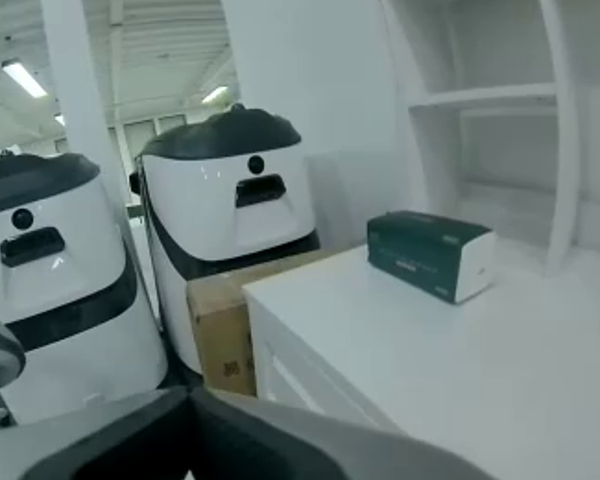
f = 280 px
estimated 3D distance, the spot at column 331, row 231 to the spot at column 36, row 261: 42 inches
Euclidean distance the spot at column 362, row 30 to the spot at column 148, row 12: 102 inches
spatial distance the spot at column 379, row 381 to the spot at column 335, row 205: 37 inches
